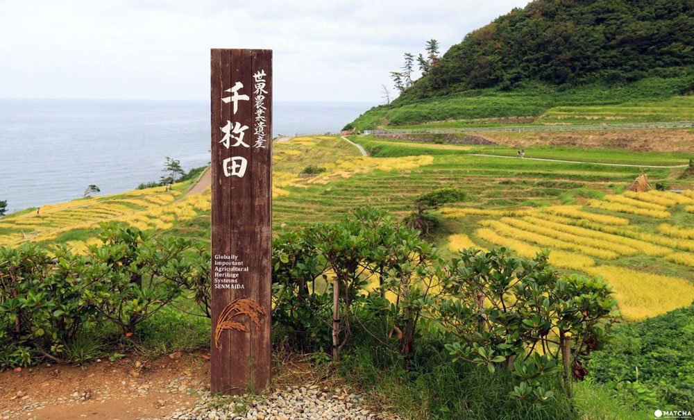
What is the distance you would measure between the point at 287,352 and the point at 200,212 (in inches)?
839

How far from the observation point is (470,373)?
3.46 meters

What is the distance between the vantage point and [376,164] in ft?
104

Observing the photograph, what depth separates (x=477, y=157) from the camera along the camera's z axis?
96.1 ft

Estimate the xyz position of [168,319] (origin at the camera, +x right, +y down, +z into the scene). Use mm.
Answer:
(-1739, 1067, 4766)

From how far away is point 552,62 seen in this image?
48.3m

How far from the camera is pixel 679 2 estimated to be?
4675 cm

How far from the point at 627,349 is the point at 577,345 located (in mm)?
3780

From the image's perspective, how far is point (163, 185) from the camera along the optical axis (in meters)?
42.6

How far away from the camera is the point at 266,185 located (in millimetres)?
3695

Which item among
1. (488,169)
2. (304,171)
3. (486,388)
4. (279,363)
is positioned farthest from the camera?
(304,171)

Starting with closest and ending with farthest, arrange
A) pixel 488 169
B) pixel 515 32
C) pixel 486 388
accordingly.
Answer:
pixel 486 388, pixel 488 169, pixel 515 32

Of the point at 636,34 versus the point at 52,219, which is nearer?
the point at 52,219

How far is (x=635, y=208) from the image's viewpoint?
17219 mm

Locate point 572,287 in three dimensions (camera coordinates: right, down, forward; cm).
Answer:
(151, 51, 326)

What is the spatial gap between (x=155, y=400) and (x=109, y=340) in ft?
3.35

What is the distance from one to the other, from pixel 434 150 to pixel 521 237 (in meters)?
18.7

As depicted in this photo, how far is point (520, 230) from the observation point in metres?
16.8

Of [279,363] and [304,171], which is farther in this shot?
[304,171]

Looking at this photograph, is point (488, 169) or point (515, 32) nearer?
point (488, 169)

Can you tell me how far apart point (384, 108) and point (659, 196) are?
4696 centimetres

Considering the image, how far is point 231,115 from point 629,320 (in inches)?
353

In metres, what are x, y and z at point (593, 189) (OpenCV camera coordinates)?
(10.56, -0.86, 21.02)
